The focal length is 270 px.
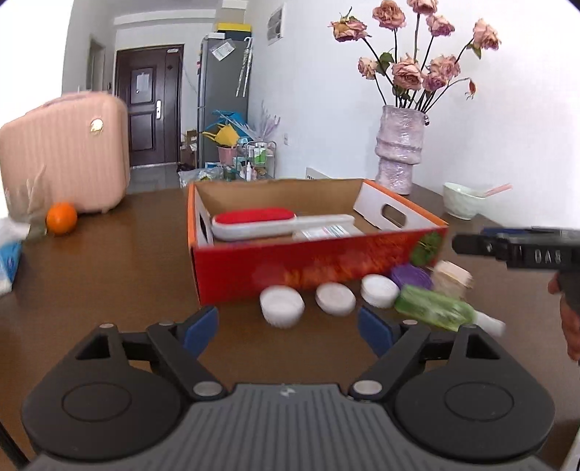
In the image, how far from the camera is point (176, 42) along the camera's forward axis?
134.76 inches

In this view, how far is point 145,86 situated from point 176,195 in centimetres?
441.2

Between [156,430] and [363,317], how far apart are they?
10.9cm

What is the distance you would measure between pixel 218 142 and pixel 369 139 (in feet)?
6.187

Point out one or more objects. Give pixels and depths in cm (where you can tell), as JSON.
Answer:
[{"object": "pink suitcase", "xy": [67, 155], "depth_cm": 37.2}, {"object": "red-and-white lint brush", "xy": [254, 221], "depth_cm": 39.7}, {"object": "beige jar", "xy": [452, 277], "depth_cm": 27.7}, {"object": "purple-lidded jar", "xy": [411, 277], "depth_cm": 30.2}, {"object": "flat packet", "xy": [324, 232]}, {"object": "green bottle", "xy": [437, 308], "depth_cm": 24.5}]

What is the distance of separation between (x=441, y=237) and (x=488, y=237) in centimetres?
17.2

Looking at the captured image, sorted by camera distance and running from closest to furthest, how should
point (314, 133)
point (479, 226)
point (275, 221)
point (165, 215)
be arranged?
point (275, 221)
point (165, 215)
point (479, 226)
point (314, 133)

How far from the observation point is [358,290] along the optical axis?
30.7cm

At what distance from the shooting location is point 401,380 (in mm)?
64

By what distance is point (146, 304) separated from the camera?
0.255m

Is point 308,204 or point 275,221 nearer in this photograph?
point 275,221

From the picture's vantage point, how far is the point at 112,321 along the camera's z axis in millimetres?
224

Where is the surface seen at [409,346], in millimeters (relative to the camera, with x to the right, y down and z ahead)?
(39, 36, 78)

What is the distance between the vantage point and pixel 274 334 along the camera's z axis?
0.240 metres

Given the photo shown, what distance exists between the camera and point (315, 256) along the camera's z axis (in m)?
0.275

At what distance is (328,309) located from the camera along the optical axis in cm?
27.1

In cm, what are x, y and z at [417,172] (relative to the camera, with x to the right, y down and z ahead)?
(45.2, -22.8, 88.3)

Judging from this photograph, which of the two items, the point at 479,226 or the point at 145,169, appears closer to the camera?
the point at 479,226
